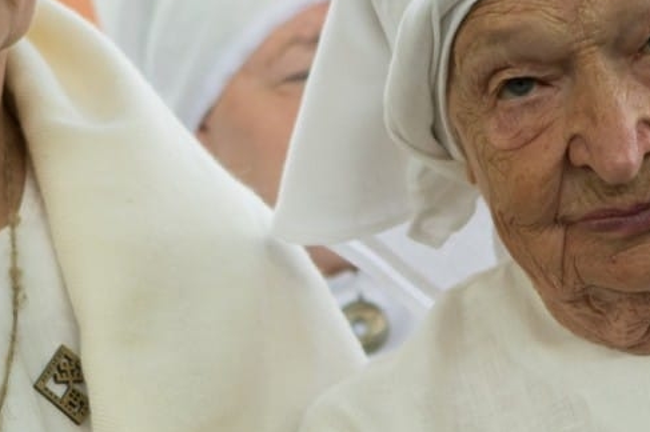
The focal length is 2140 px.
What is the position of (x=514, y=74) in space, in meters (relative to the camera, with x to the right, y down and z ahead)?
(0.26, -0.20, 2.95)

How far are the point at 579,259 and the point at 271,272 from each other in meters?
0.70

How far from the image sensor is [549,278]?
304cm

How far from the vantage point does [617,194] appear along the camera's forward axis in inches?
115

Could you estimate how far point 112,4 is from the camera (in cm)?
502

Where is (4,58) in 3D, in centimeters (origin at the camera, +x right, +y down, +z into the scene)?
(-53, -26, 356)

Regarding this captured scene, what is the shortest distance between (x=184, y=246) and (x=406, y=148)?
43 cm

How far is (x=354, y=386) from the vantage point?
323 cm

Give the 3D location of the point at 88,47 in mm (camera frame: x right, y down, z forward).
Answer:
(-412, -294, 3716)

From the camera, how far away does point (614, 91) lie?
2.88 meters

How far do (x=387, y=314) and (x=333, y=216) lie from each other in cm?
108

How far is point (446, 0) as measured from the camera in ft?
9.73

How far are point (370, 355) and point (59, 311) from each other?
1136mm

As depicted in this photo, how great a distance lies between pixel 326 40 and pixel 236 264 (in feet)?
1.46

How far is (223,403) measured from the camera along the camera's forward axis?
3.30 m

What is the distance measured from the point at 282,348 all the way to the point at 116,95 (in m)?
0.55

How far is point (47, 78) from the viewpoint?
3.61 meters

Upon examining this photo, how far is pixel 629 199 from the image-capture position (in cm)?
291
